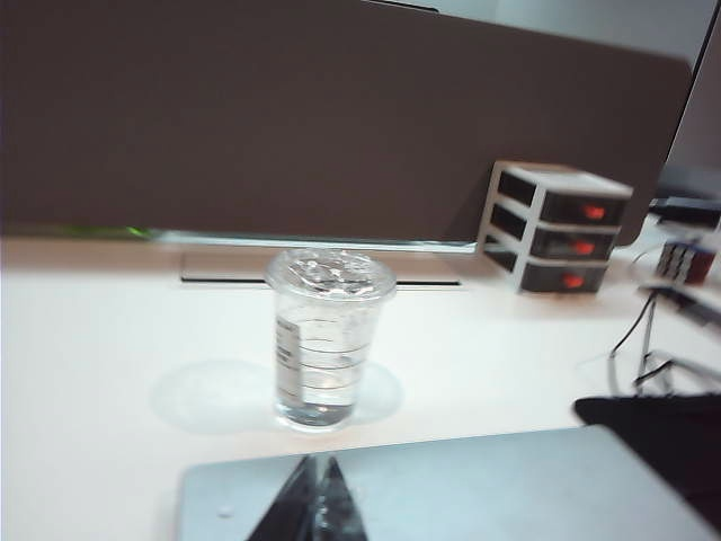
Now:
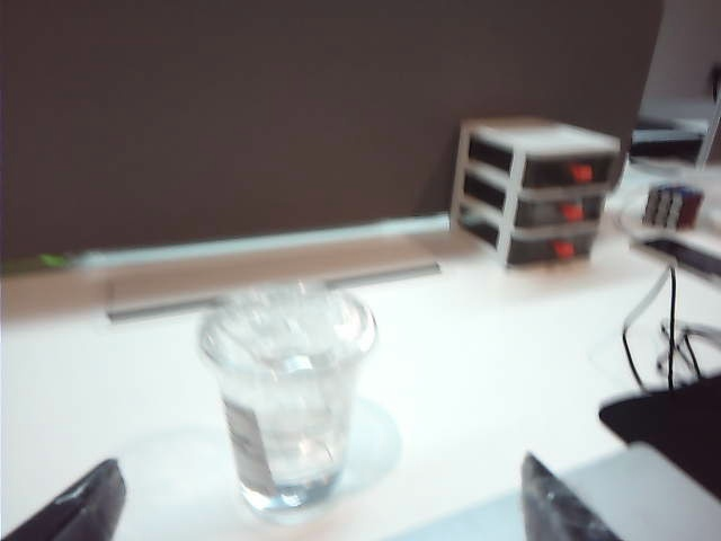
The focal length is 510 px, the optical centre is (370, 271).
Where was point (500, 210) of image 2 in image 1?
[520, 239]
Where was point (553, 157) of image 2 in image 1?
[569, 198]
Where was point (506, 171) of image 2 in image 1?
[528, 205]
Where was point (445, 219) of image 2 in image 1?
[471, 246]
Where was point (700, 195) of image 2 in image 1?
[712, 255]
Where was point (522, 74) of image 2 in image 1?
[553, 127]
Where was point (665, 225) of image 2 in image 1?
[674, 278]
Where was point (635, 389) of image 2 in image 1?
[609, 394]
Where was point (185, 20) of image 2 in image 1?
[276, 53]
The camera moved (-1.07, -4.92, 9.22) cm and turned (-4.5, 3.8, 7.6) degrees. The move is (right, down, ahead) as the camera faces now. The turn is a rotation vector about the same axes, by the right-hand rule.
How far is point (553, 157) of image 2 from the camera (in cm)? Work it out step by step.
Match in image 1: (569, 198)
Lens distortion: small
With the camera's turn undone = (569, 198) rotated by (4.5, -3.8, -7.6) degrees = (520, 135)
Disparity in x = 520 - 553 = -33 px
Pixels from centre = 520 - 370 = 150 px
Depth = (focal length * move right - pixels from centre * move ahead) / disparity = (510 * (-1.07) - 150 * 9.22) / (-33) = (-545.7 - 1383) / (-33) = -1928.7 / (-33) = 58.4 cm
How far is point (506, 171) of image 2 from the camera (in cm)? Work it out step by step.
Match in image 1: (528, 205)
Lens distortion: small
With the camera's turn undone = (528, 205) rotated by (4.5, -3.8, -7.6) degrees = (481, 147)
Disparity in x = 481 - 506 = -25 px
Pixels from centre = 481 - 370 = 111 px
Depth = (focal length * move right - pixels from centre * move ahead) / disparity = (510 * (-1.07) - 111 * 9.22) / (-25) = (-545.7 - 1023.42) / (-25) = -1569.12 / (-25) = 62.8 cm
